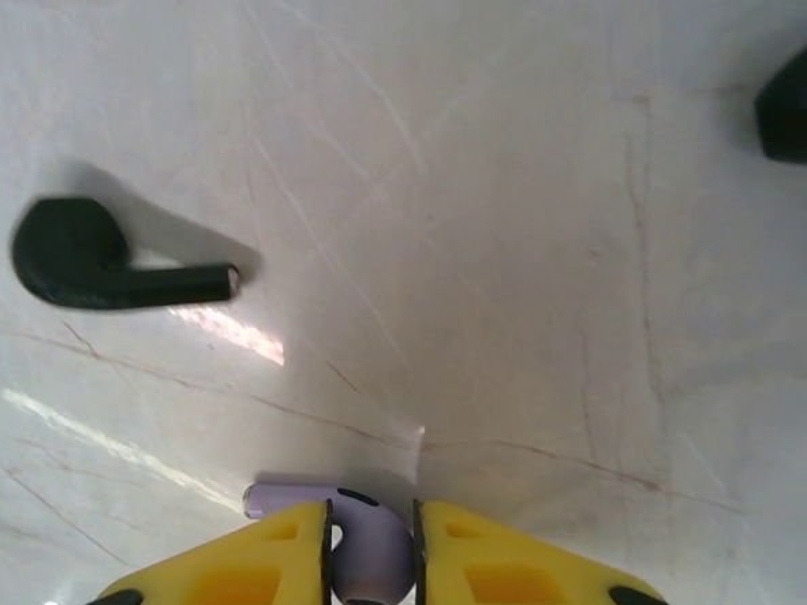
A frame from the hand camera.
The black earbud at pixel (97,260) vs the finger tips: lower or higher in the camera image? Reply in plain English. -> The black earbud at pixel (97,260) is higher in the camera image.
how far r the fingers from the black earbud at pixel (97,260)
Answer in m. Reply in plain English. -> Right now, the black earbud at pixel (97,260) is 0.062 metres from the gripper tips.
